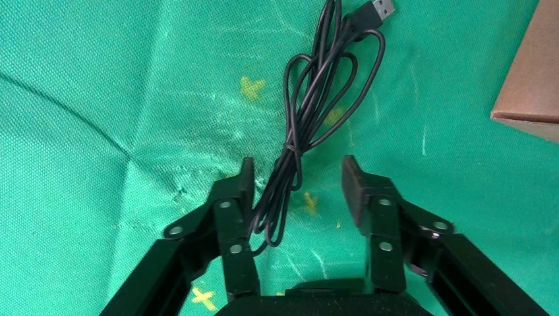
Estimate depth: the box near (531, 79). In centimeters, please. 18.5 cm.
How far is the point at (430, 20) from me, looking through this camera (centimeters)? 18.5 cm.
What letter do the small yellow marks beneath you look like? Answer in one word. X
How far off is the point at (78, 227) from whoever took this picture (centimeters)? 17.5 cm.
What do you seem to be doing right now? I seem to be reaching to grasp a bundled black USB cable.
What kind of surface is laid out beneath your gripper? A green fabric sheet
